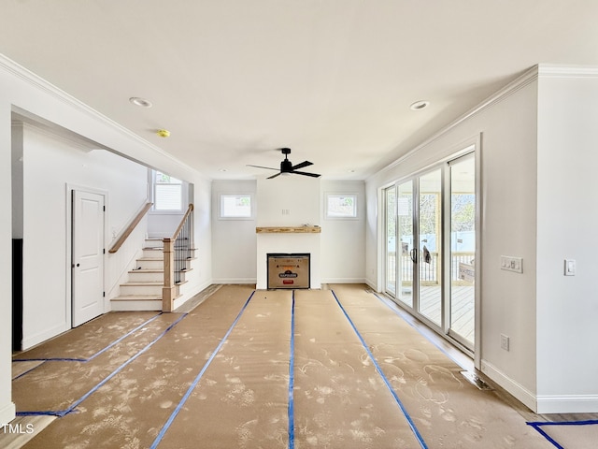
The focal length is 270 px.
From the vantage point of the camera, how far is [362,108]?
2.63m

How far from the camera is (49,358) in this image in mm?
2848

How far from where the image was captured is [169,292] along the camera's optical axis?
4453mm

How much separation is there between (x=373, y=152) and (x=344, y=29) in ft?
9.34

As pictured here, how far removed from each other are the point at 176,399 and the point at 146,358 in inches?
37.1

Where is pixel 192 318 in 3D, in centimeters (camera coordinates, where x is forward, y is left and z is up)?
(412, 166, -146)

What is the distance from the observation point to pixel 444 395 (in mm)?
2217

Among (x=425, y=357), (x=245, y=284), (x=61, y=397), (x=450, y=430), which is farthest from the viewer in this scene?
(x=245, y=284)

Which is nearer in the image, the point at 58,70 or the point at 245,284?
the point at 58,70

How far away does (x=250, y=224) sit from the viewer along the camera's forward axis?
6.82m

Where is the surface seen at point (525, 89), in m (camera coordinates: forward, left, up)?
(2.10, -1.80, 1.07)

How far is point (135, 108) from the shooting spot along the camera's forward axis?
261 cm

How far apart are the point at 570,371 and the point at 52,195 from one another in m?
5.67

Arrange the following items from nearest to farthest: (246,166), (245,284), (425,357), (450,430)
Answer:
(450,430), (425,357), (246,166), (245,284)

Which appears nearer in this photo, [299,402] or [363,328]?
[299,402]

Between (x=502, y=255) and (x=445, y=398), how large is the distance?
130cm

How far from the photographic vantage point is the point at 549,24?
5.14ft

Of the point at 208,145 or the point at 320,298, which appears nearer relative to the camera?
the point at 208,145

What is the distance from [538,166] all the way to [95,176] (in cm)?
550

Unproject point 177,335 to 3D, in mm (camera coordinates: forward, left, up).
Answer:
(3475, 1598, -1451)

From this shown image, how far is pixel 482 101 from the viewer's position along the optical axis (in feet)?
8.15

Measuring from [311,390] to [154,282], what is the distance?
3.80m

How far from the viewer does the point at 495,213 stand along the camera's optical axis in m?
2.41
